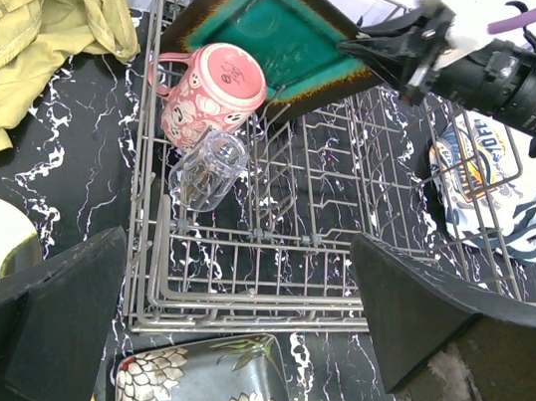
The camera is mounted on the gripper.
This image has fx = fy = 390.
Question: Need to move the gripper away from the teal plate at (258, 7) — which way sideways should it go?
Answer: Left

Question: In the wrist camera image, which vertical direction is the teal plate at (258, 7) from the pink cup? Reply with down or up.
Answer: Up

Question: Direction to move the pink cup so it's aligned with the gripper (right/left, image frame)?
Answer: Right

